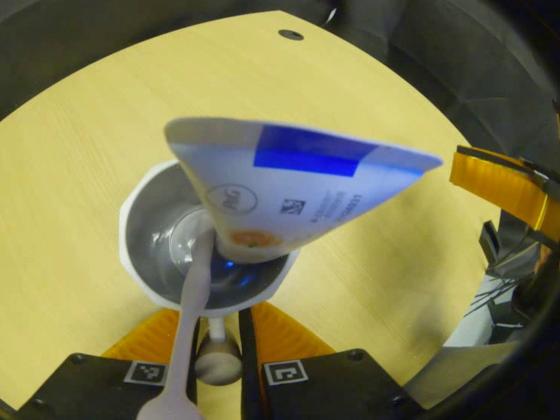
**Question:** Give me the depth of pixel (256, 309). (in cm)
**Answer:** 12.3 centimetres.

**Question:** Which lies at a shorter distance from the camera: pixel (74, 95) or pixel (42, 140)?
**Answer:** Pixel (42, 140).

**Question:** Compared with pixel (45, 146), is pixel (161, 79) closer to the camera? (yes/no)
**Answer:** No.

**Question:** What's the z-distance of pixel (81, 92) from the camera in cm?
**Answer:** 20.3 centimetres.

